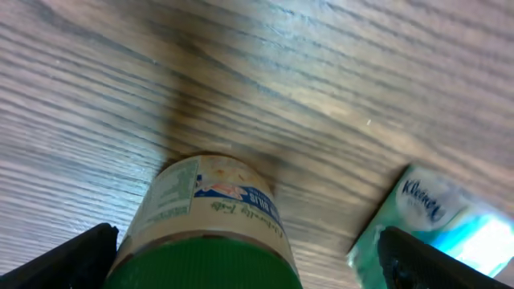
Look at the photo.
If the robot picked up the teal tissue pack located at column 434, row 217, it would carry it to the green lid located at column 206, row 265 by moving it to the left in the frame.
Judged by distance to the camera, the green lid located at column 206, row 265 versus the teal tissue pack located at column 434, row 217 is closer.
